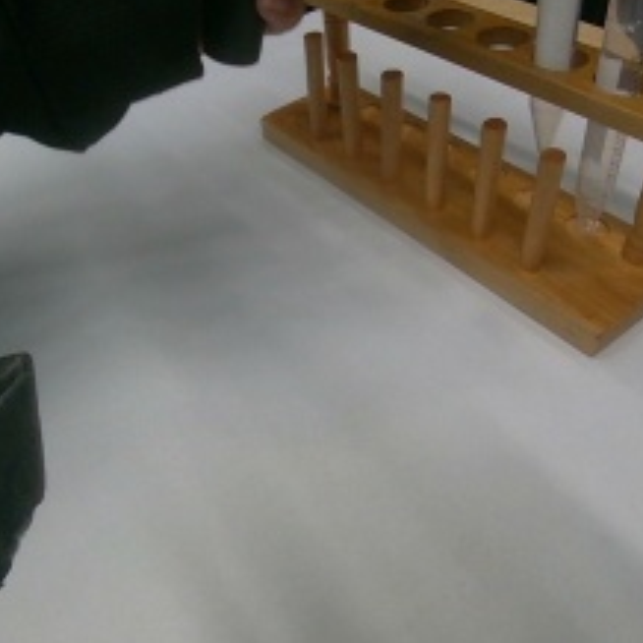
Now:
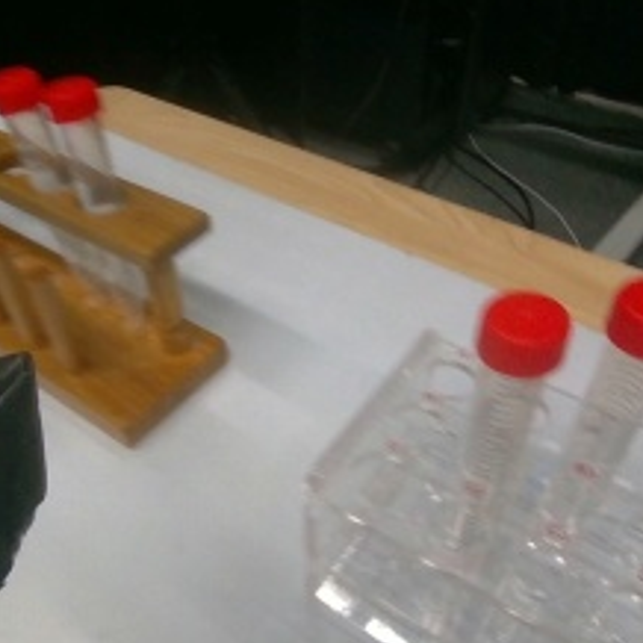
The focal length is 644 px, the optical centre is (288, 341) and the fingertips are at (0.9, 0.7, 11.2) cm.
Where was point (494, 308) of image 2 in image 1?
out of view
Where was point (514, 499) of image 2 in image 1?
out of view
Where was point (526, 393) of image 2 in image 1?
out of view
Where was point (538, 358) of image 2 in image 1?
out of view
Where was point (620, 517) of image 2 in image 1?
out of view
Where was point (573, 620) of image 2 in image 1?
out of view
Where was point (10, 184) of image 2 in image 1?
[505, 60]
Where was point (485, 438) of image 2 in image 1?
out of view
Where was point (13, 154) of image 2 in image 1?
[503, 30]
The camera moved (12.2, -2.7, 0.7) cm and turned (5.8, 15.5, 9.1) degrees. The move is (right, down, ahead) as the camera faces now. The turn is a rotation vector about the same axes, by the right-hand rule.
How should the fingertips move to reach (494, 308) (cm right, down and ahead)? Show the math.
Match in image 1: out of view, so can't triangulate
Depth ≈ 15.2 cm
Right of the camera = (x - centre x) × depth / focal length = (494 - 288) × 15.2 / 644 = 4.9 cm
Down from the camera = (y - centre y) × depth / focal length = (308 - 341) × 15.2 / 644 = -0.8 cm
From the fingertips = (right, down, depth) - fingertips = (4.9, -0.8, 15.2) - (0.9, 0.7, 11.2) = (4.0, -1.5, 4.0) cm
Between the fingers? no
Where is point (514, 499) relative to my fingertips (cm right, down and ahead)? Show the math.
Match in image 1: out of view, so can't triangulate
Depth ≈ 18.0 cm
Right of the camera = (x - centre x) × depth / focal length = (514 - 288) × 18.0 / 644 = 6.3 cm
Down from the camera = (y - centre y) × depth / focal length = (499 - 341) × 18.0 / 644 = 4.4 cm
From the fingertips = (right, down, depth) - fingertips = (6.3, 4.4, 18.0) - (0.9, 0.7, 11.2) = (5.4, 3.7, 6.8) cm
Between the fingers? no
